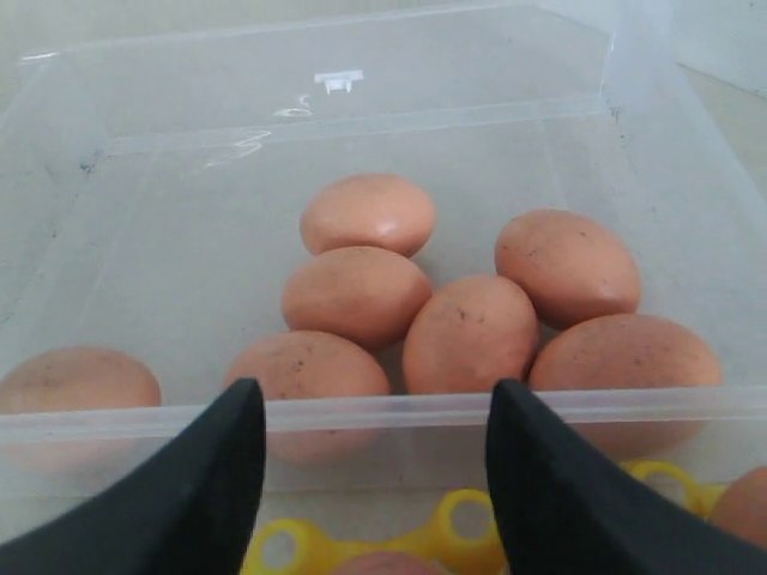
Sideways distance, fingertips to the brown egg at pixel (577, 272)? Measure in inches. Count right as positive.
+2.7
Sideways distance, fingertips to the box at pixel (163, 161)? Measure in inches. Positive means right.
-5.0
How much approach distance remains between the fingertips and the brown egg at pixel (577, 272)? Measure in inches.
3.4
How far ahead along the tool axis is the box at pixel (163, 161) from the TCP? Measure in inches.
10.1
